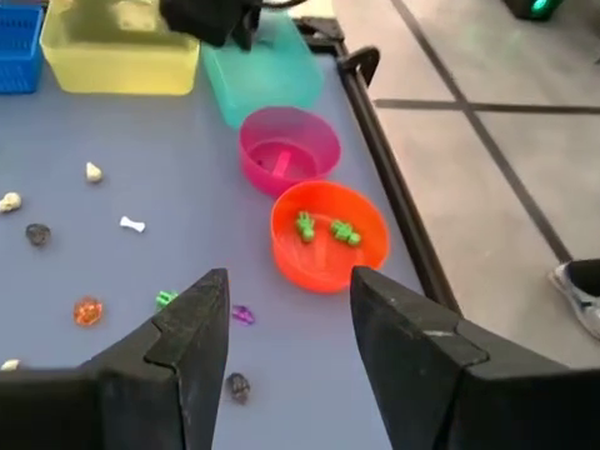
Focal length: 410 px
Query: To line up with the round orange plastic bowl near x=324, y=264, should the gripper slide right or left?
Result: right
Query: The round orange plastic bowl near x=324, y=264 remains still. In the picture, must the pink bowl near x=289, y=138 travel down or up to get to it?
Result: down
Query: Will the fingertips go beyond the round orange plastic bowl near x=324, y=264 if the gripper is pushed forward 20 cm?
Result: no
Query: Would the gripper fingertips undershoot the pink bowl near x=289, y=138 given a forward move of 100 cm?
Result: no
